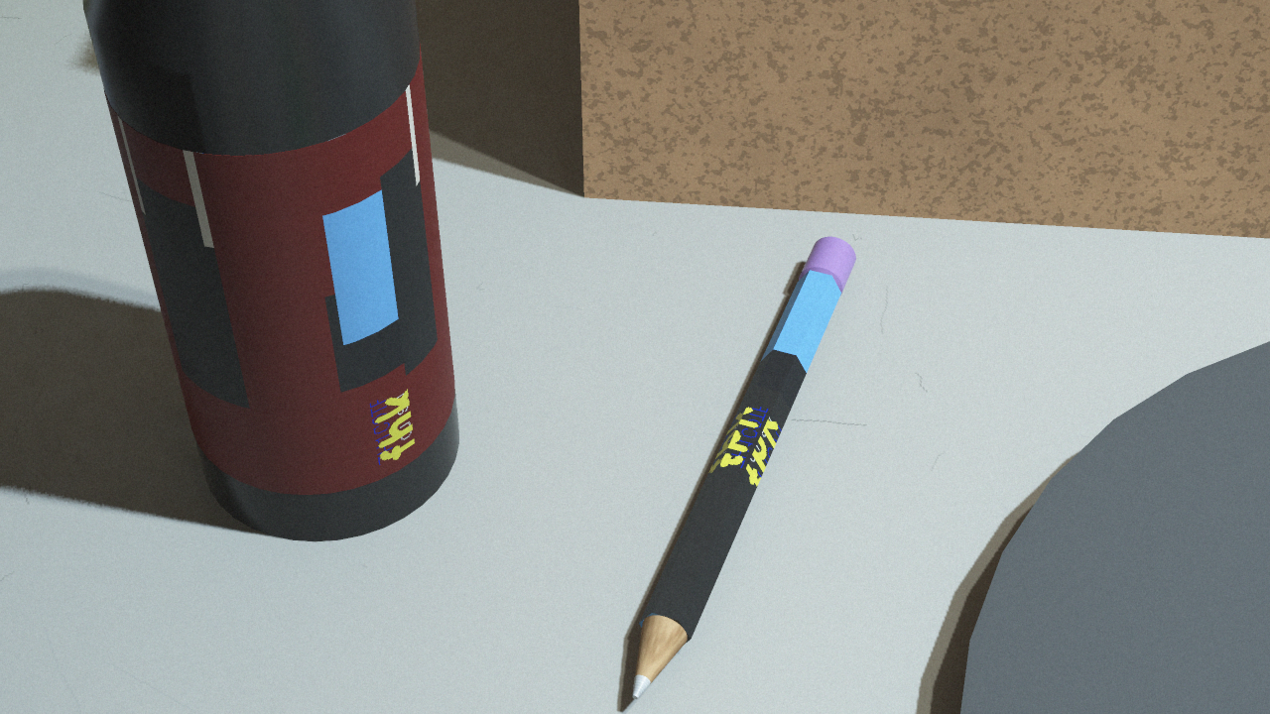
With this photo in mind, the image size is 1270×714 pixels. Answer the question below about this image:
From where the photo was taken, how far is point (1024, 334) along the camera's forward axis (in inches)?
16.25

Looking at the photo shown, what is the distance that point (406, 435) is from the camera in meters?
0.358

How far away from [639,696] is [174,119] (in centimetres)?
13.7

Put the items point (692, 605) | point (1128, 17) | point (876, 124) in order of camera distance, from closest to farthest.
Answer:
1. point (692, 605)
2. point (1128, 17)
3. point (876, 124)

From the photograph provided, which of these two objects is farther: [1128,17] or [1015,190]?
[1015,190]

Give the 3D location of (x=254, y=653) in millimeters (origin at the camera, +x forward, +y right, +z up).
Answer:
(347, -76, -59)

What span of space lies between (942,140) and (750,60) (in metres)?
0.052

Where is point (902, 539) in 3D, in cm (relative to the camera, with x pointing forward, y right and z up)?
(36.8, 5.6, -3.9)

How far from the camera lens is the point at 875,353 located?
0.408m

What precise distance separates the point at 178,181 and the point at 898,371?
6.93 inches

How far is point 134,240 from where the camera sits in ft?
1.435

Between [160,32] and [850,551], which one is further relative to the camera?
[850,551]

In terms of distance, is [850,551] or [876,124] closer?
[850,551]

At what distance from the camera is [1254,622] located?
1.128 feet

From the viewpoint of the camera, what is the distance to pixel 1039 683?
0.326 meters

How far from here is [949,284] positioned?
42.6cm

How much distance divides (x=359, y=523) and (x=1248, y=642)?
18.1cm

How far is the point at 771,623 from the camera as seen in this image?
352mm

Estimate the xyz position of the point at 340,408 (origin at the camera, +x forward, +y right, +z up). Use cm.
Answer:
(34.2, -5.8, -1.0)

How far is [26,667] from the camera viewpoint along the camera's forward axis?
0.345m

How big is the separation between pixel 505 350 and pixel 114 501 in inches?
3.70

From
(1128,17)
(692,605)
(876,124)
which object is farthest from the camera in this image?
(876,124)
